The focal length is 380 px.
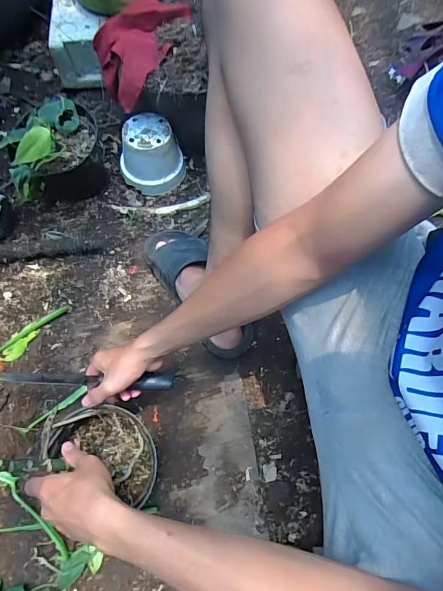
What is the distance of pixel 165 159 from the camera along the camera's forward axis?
0.777 meters

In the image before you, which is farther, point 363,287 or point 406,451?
point 363,287

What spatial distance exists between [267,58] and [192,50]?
1.205ft

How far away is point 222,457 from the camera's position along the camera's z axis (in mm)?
621

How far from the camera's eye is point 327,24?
35.4 cm

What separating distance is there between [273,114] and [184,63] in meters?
0.375

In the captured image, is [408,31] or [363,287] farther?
[408,31]

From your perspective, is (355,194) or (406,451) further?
(406,451)

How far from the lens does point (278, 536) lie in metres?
0.574

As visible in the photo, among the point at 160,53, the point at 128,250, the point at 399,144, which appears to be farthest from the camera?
the point at 128,250

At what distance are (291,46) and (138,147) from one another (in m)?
0.453

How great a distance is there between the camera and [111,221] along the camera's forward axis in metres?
0.798

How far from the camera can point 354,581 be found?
271 millimetres

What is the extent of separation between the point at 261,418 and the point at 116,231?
0.472 m

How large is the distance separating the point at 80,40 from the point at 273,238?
77.0cm

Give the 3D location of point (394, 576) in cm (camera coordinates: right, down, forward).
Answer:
(13.4, 21.9, 29.0)

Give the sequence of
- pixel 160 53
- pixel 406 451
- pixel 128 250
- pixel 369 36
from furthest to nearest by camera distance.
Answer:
pixel 369 36, pixel 128 250, pixel 160 53, pixel 406 451

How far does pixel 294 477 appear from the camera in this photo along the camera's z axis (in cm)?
61.1

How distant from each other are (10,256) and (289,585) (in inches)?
28.35

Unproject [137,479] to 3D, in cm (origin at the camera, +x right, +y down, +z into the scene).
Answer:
(-12.1, 26.3, 52.5)

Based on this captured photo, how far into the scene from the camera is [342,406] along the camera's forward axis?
0.394 metres

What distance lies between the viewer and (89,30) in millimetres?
840

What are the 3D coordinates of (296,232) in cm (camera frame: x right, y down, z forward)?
(6.8, -5.7, 35.3)
